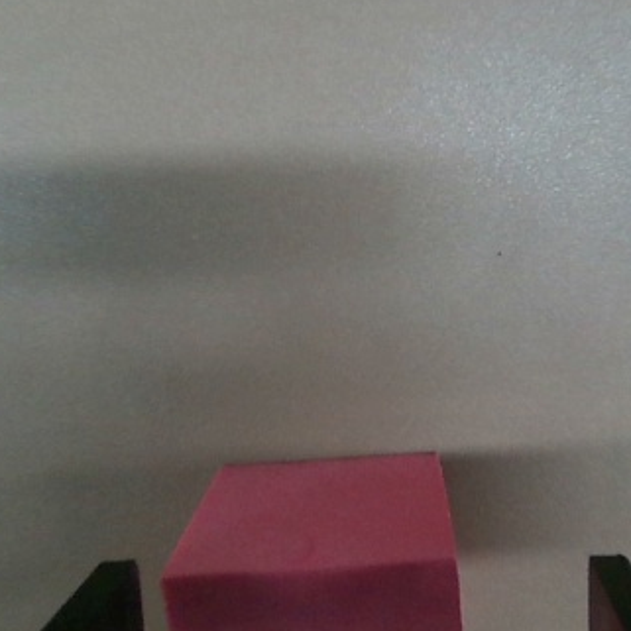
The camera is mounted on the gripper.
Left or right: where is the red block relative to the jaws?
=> Left
